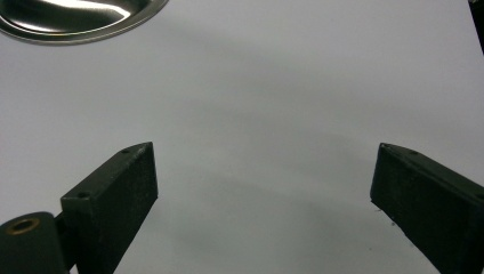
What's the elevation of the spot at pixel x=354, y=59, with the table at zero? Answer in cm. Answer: 0.0
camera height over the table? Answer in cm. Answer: 11.7
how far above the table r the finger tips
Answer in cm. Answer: 1.6
